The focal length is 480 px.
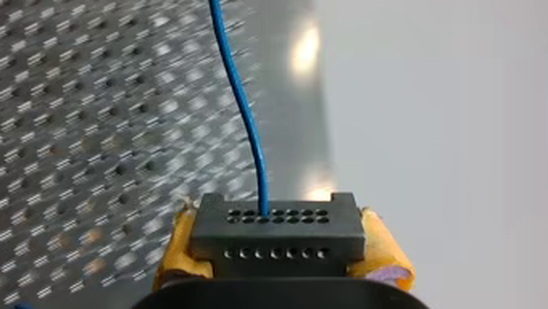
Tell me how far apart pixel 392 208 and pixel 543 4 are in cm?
21.1

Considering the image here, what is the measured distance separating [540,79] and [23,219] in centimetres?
39.9

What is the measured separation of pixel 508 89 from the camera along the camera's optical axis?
38.8cm

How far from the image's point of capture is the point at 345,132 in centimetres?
36.1

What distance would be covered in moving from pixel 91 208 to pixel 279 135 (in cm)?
13.9

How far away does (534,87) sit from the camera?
39.3 cm

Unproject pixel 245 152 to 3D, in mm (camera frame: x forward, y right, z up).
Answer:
(345, -20, 2)

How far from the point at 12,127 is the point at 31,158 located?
0.077 feet

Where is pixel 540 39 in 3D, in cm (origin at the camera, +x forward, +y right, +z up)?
(39.6, 21.5, 9.3)

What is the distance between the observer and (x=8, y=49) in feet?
1.052

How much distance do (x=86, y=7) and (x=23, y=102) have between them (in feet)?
0.251

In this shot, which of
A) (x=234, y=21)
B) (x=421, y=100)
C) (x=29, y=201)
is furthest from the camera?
(x=421, y=100)

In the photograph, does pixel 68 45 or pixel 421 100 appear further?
pixel 421 100

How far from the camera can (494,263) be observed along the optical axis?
14.92 inches

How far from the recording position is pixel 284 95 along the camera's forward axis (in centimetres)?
35.3

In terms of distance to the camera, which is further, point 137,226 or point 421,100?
point 421,100

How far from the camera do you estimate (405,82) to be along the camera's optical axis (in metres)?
0.372

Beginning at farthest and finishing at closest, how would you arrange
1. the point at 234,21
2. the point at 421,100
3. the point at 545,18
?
1. the point at 545,18
2. the point at 421,100
3. the point at 234,21

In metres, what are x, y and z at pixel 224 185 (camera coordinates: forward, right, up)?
(0.341, -0.035, -0.022)

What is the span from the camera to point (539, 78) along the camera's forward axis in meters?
0.394

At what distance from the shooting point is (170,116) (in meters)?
0.337

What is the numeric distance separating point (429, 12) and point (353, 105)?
0.097 meters

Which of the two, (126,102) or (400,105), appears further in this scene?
(400,105)
